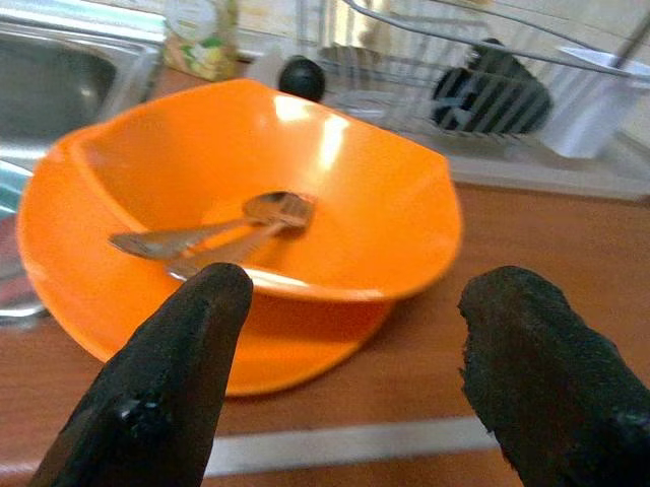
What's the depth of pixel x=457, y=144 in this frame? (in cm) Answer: 43.2
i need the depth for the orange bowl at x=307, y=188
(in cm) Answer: 28.8
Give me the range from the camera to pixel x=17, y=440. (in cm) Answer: 15.0
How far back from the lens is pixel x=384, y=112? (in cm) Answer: 40.0
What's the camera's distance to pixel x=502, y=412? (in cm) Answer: 8.2
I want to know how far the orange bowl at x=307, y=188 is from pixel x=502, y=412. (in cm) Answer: 22.3
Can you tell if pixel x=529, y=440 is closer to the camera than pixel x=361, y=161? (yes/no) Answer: yes
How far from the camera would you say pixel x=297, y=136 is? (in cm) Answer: 29.0
